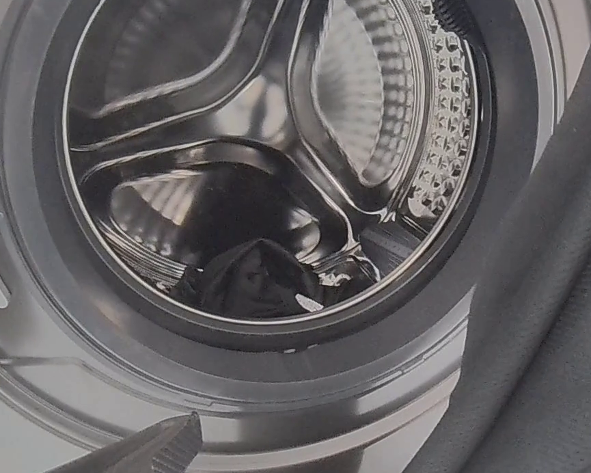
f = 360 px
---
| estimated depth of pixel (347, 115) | 47 centimetres |
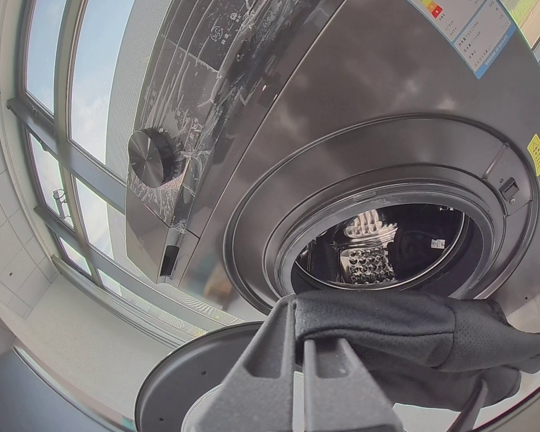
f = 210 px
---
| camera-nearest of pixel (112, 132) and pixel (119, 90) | Pixel (119, 90) |
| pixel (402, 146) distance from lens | 14 centimetres |
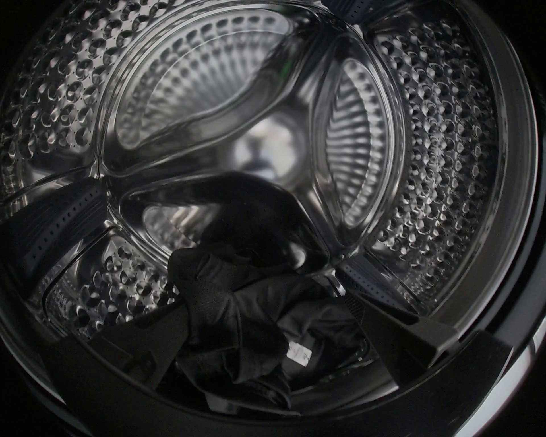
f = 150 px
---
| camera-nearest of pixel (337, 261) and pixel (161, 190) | Pixel (161, 190) |
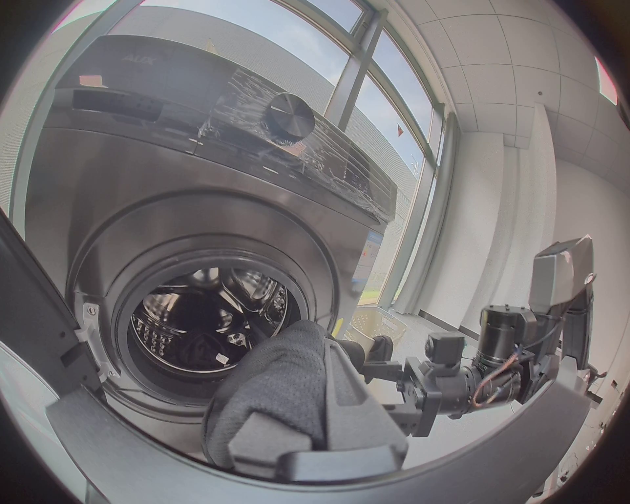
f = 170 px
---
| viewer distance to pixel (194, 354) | 31 centimetres |
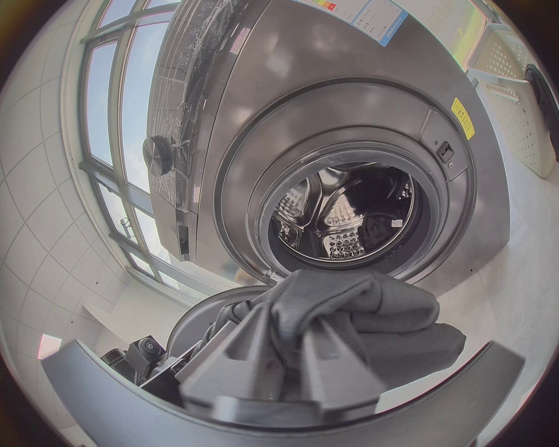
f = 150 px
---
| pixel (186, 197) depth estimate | 21 centimetres |
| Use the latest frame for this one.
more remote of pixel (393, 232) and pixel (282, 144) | Pixel (393, 232) |
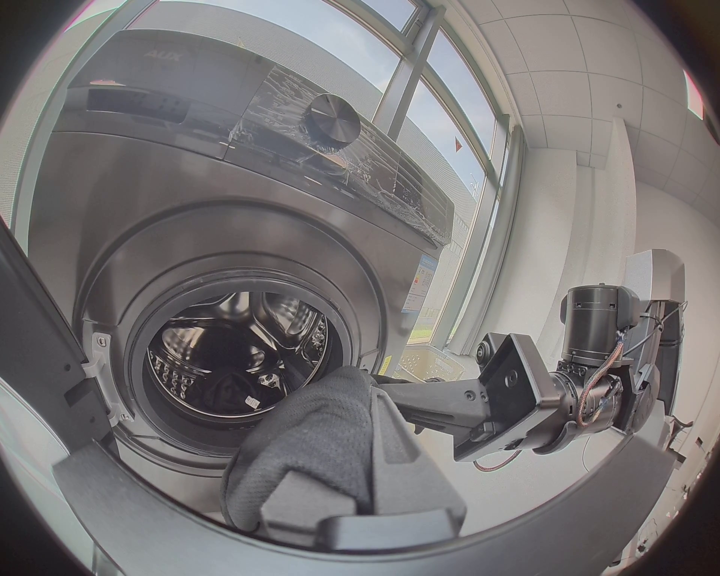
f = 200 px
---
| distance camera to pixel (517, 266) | 181 centimetres |
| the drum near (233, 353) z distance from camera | 47 centimetres |
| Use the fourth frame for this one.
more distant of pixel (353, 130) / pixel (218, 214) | Pixel (353, 130) |
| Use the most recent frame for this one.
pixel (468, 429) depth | 10 centimetres |
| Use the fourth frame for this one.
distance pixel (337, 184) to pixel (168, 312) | 57 centimetres |
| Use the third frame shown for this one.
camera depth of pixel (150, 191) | 17 centimetres |
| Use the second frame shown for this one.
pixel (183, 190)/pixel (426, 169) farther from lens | Pixel (183, 190) |
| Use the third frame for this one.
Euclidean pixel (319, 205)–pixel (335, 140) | 10 centimetres |
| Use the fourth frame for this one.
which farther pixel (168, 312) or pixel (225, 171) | Pixel (168, 312) |
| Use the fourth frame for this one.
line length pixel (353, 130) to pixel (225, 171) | 118 centimetres |
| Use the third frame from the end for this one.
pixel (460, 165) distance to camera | 171 centimetres |
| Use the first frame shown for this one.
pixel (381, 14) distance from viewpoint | 42 centimetres |
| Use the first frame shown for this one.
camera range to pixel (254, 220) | 49 centimetres |
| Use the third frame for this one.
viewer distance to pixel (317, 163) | 19 centimetres |
